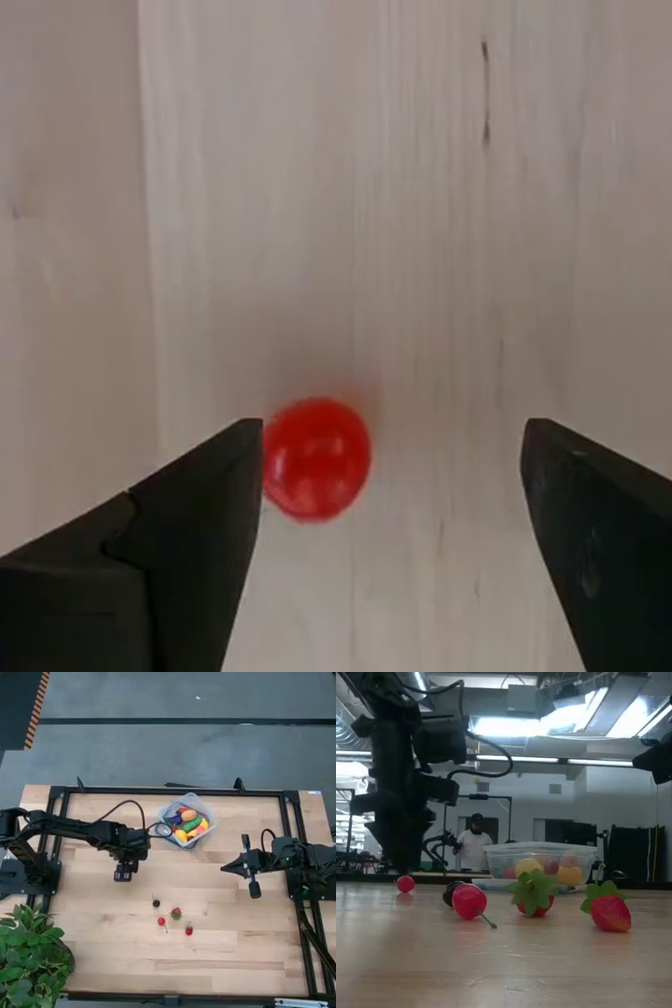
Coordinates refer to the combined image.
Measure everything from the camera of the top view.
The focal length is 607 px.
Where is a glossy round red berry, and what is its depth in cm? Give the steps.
Location: (314, 458)
Edge pixels: (317, 396), (317, 521)
Apparent size = 521 - 396 = 125 px
Real size ≈ 2.5 cm
Distance = focal length × real size / apparent size = 607 × 2.5 / 125 = 12.1 cm
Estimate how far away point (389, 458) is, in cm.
13.3
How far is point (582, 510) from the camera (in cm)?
8.4
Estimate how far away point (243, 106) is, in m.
0.12
